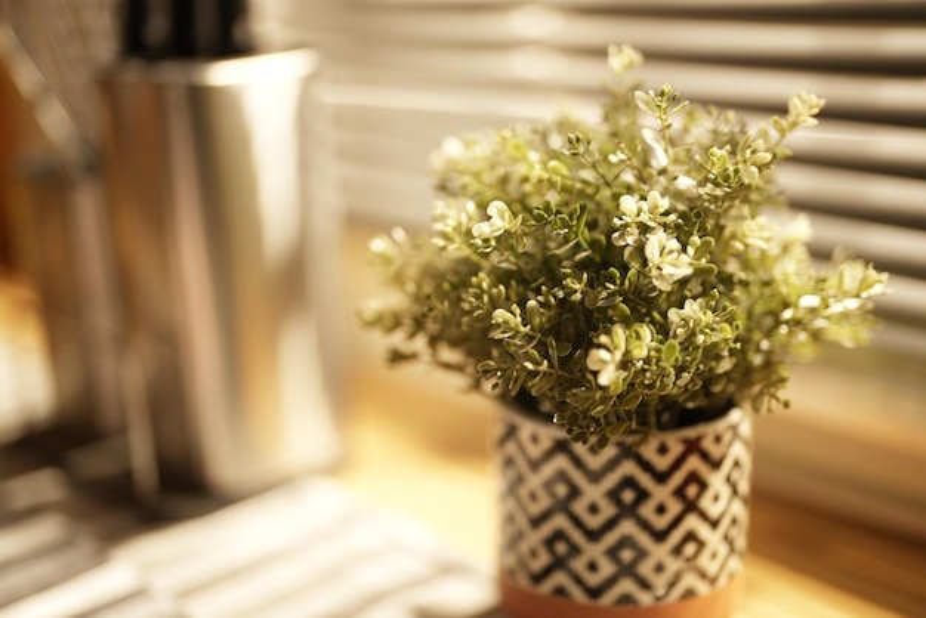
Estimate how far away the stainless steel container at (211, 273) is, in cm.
80.0
